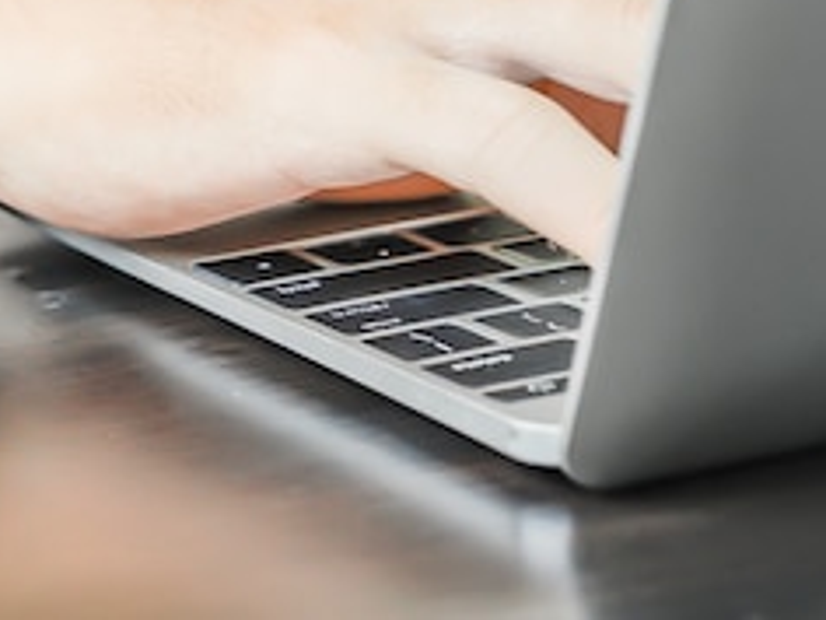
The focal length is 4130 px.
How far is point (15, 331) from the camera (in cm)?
93.5
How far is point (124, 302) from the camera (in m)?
0.95
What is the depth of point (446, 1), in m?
0.94
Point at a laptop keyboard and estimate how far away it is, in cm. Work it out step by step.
Position in the image: (435, 295)
Endpoints: (204, 260), (579, 320)
Size in pixels = √((579 - 204)² + (320 - 260)²) = 380 px
True size ≈ 8.5 cm
Depth = focal length × true size / size in pixels = 4130 × 8.5 / 380 = 92.4 cm
